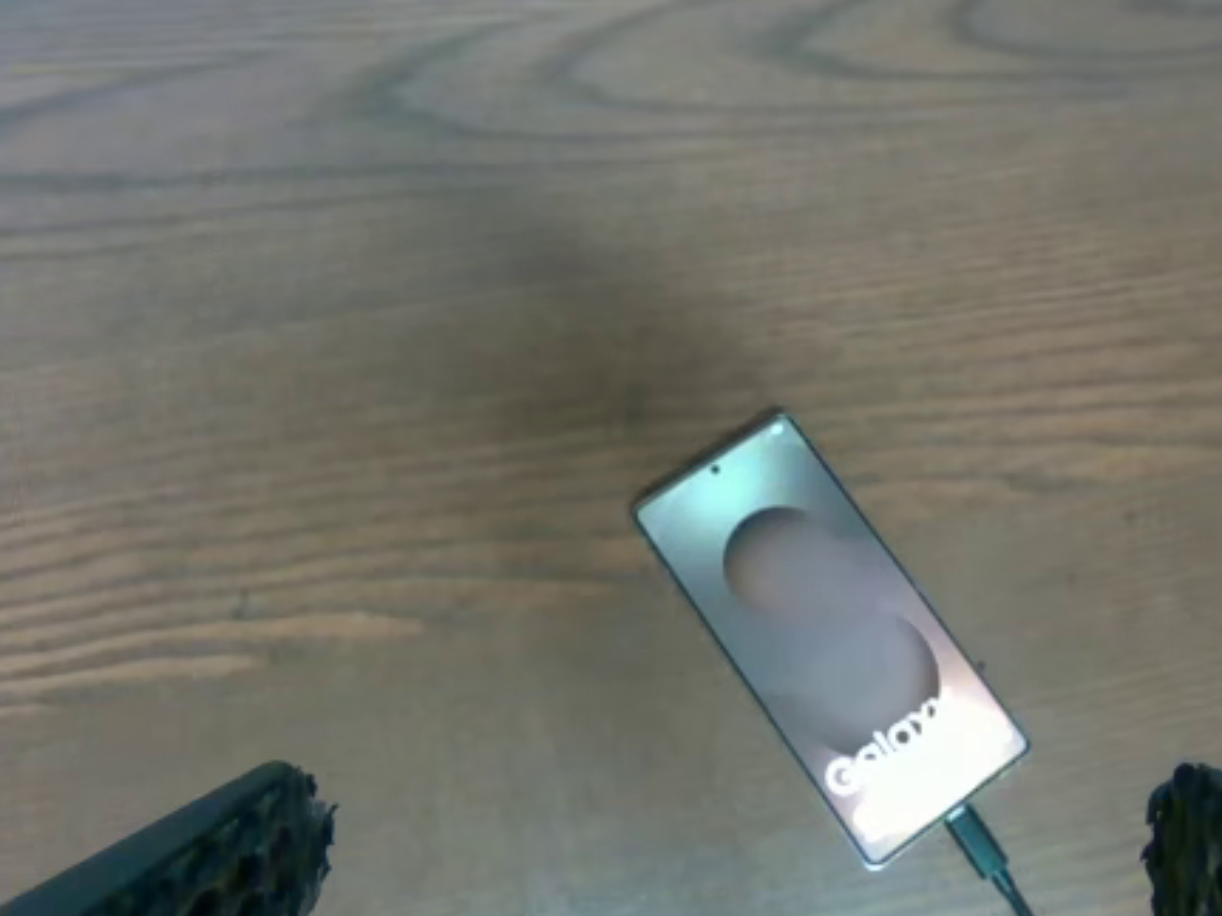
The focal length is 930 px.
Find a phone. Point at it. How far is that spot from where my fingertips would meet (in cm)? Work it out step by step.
Where the fingertips would meet: pixel (734, 820), depth ≈ 9.5 cm
Phone: pixel (897, 730), depth ≈ 34.3 cm
Ahead = object depth − fingertip depth = 34.3 − 9.5 = 24.8 cm
Right of the fingertips ≈ 5.8 cm
Down from the fingertips ≈ 5.4 cm
Distance = √(ahead² + right² + down²) = √(24.8² + 5.8² + 5.4²) = 26.0 cm
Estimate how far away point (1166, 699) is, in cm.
36.1
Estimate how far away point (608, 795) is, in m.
0.337
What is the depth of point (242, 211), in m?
0.404
